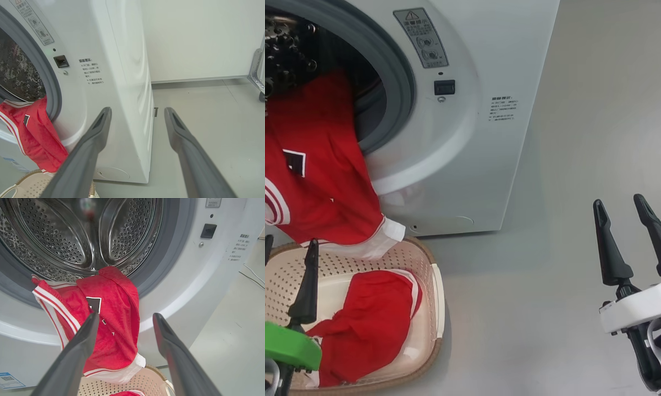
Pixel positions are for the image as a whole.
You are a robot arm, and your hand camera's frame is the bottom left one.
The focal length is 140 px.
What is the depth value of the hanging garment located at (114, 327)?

The hanging garment located at (114, 327) sits about 25.0 centimeters away.

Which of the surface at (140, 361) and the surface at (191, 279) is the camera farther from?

I'd go with the surface at (140, 361).

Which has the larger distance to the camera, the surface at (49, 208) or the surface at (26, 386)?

That's the surface at (49, 208).

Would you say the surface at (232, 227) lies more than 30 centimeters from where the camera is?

No

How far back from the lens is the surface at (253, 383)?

The camera is 48.2 centimeters from the surface at (253, 383).

